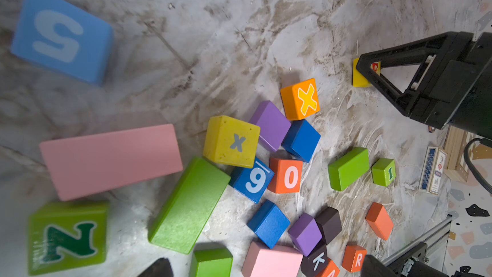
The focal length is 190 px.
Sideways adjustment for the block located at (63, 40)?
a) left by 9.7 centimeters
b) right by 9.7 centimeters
a
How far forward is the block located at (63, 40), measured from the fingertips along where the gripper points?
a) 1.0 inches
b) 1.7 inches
b
